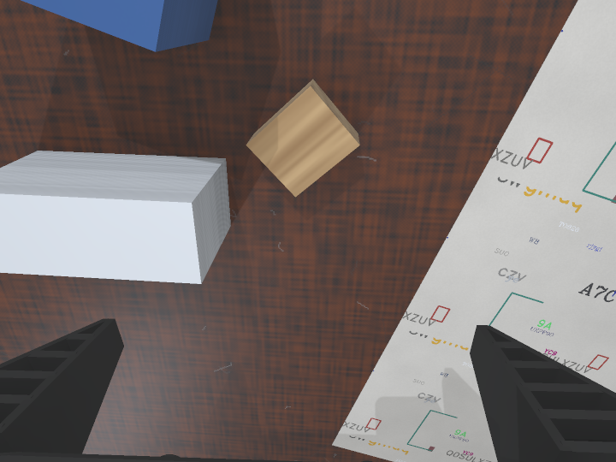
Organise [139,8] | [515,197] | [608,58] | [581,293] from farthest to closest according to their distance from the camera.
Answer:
[581,293] → [515,197] → [608,58] → [139,8]

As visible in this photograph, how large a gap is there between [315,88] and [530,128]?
88 mm

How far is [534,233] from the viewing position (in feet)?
0.617

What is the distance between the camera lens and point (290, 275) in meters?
0.207

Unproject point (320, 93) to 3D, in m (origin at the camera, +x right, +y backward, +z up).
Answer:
(0.005, -0.156, 0.051)

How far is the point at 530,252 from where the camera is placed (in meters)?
0.193

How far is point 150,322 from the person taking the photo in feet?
0.748

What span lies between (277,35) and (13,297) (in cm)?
19.7

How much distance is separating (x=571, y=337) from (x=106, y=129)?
244 millimetres

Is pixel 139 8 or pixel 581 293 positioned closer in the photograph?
pixel 139 8

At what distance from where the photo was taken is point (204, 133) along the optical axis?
0.177 metres

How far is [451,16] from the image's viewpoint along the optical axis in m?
0.151

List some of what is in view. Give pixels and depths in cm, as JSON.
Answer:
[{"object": "block", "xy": [304, 139], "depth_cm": 15.7}]

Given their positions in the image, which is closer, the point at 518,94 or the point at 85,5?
the point at 85,5

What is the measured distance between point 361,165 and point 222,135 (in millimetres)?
60

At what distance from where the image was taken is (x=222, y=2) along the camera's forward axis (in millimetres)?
153

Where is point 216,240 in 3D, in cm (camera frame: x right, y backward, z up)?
(-3.8, -17.3, -0.4)

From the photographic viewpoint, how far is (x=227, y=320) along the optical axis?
22.4 cm
